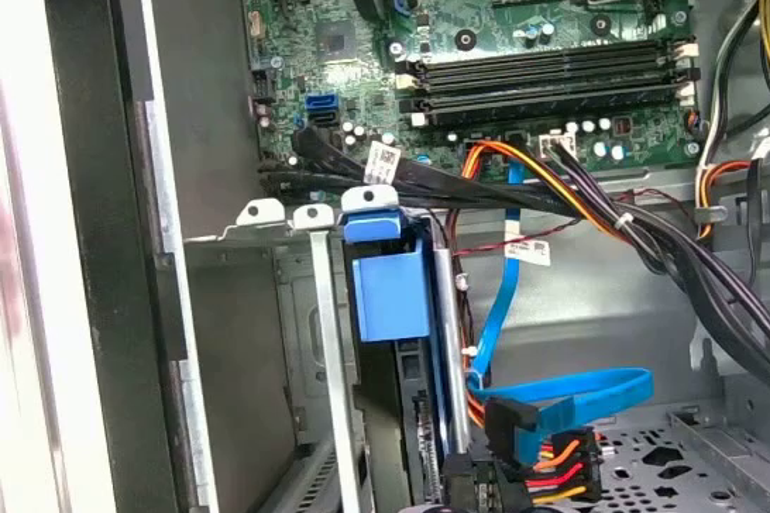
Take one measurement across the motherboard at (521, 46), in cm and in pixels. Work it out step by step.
True size ≈ 23.9 cm
Endpoints: (248, 46), (693, 46)
Apparent size = 693 − 248 = 445 px
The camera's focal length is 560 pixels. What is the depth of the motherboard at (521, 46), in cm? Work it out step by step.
Depth = focal length × true size ÷ apparent size = 560 × 23.9 ÷ 445 = 30.1 cm
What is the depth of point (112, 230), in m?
0.156
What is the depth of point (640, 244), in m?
0.252
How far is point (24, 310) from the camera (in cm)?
33.5
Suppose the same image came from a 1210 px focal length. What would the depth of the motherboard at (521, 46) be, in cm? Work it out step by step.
Depth = focal length × true size ÷ apparent size = 1210 × 23.9 ÷ 445 = 65.0 cm
